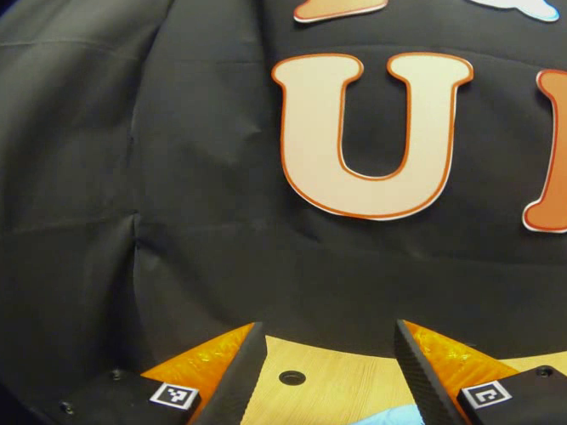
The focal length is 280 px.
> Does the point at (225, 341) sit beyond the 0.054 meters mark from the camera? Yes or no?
yes
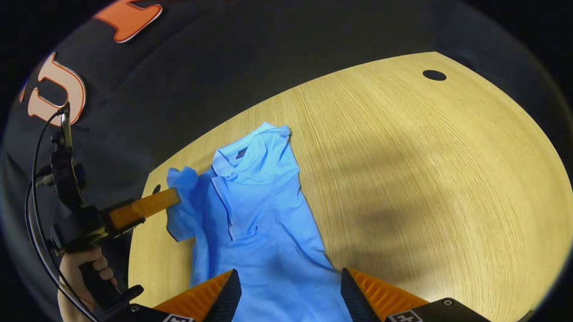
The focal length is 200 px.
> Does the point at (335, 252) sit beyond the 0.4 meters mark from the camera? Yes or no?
no
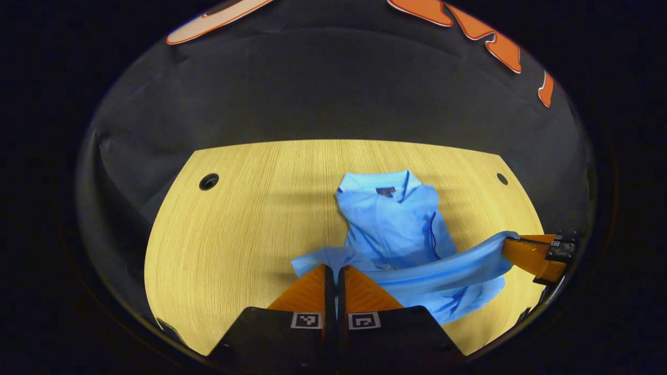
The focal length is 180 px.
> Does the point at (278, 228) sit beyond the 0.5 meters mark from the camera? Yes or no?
no
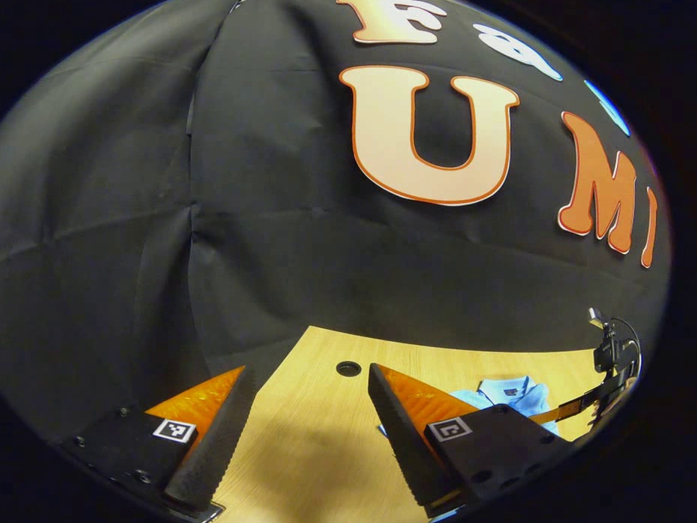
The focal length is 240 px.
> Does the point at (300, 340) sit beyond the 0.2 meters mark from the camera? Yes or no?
yes
